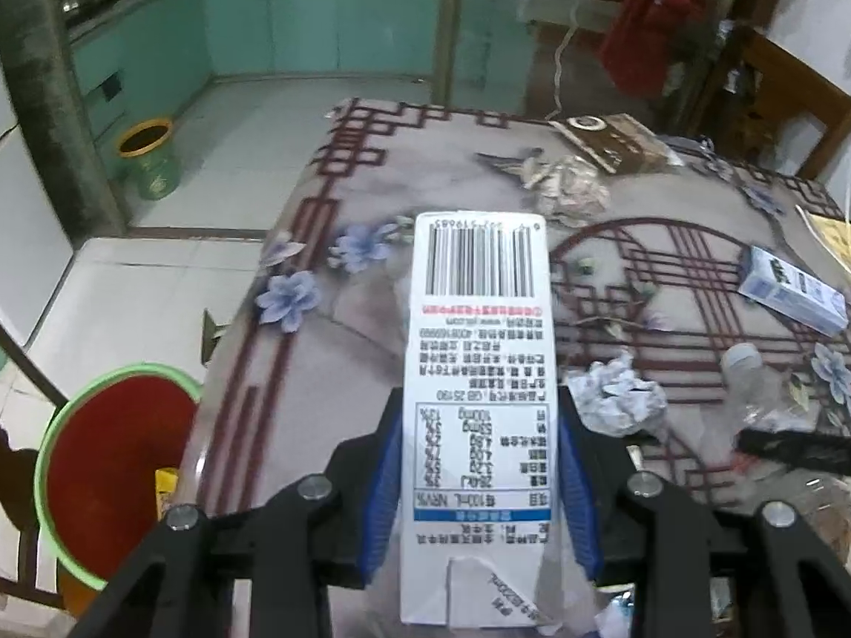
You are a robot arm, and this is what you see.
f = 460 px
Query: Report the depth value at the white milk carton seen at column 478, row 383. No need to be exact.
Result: roughly 11 cm
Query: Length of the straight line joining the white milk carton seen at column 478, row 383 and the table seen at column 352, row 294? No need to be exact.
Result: roughly 30 cm
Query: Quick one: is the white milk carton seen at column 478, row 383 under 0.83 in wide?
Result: no
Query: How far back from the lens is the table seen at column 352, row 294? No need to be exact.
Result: roughly 39 cm
